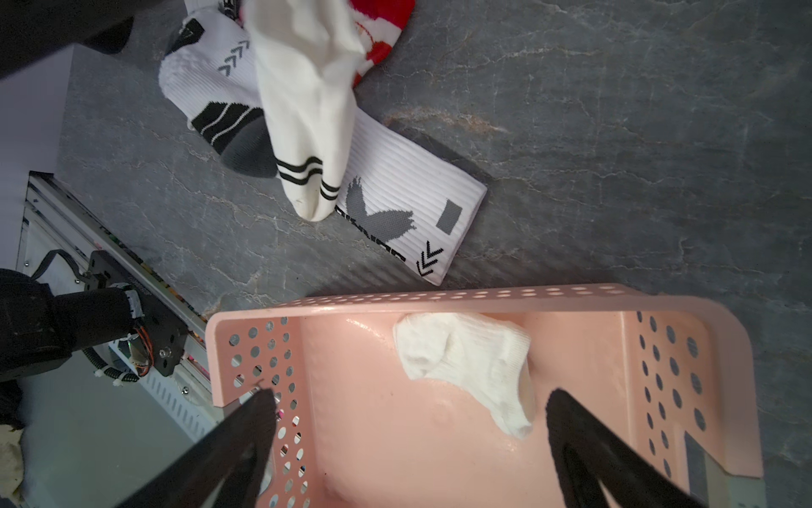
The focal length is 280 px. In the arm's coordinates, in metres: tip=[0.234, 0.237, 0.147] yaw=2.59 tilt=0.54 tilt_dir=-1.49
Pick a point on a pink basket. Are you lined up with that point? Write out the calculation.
Pink basket: pixel (382, 440)
Going straight down, the gripper lands at: (460, 322)
Error right in the image ≈ -0.075 m
Error up in the image ≈ -0.115 m
Image right, in the arm's axes = (cos(yaw), sin(yaw)) = (cos(2.59), sin(2.59)) = (-0.852, 0.524)
Image up, in the arm's axes = (-sin(yaw), cos(yaw)) = (-0.524, -0.852)
Move = error right × image right + error up × image up = -0.075 × (-0.852, 0.524) + (-0.115) × (-0.524, -0.852) = (0.124, 0.059) m
Target = tip + move = (0.234, 0.237) + (0.124, 0.059) = (0.358, 0.296) m
Length of the move = √(0.124² + 0.059²) = 0.137 m
Lined up (within 0.02 m)? 0.137 ≥ 0.02, so no
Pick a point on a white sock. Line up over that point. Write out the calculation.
White sock: pixel (466, 350)
Going straight down, the gripper lands at: (460, 322)
Error right in the image ≈ 0.003 m
Error up in the image ≈ -0.019 m
Image right, in the arm's axes = (cos(yaw), sin(yaw)) = (cos(2.59), sin(2.59)) = (-0.852, 0.524)
Image up, in the arm's axes = (-sin(yaw), cos(yaw)) = (-0.524, -0.852)
Move = error right × image right + error up × image up = 0.003 × (-0.852, 0.524) + (-0.019) × (-0.524, -0.852) = (0.007, 0.018) m
Target = tip + move = (0.234, 0.237) + (0.007, 0.018) = (0.241, 0.255) m
Length of the move = √(0.007² + 0.018²) = 0.019 m
Already lined up (within 0.02 m)? 0.019 < 0.02, so yes
